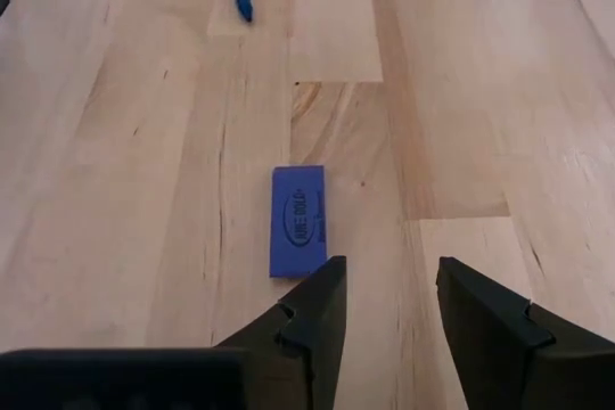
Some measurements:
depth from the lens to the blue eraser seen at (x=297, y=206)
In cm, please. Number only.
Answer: 14.3
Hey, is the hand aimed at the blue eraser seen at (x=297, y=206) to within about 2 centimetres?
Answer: Nope
